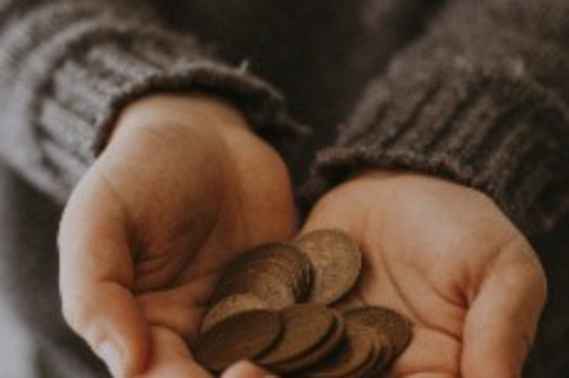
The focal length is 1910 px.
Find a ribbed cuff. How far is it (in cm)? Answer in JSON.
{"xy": [468, 139], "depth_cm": 56.5}
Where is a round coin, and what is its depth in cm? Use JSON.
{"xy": [268, 275], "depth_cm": 56.0}
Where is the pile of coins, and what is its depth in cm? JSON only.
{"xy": [300, 315], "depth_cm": 55.4}
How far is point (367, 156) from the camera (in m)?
0.565
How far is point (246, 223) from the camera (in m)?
0.576
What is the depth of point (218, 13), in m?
0.641
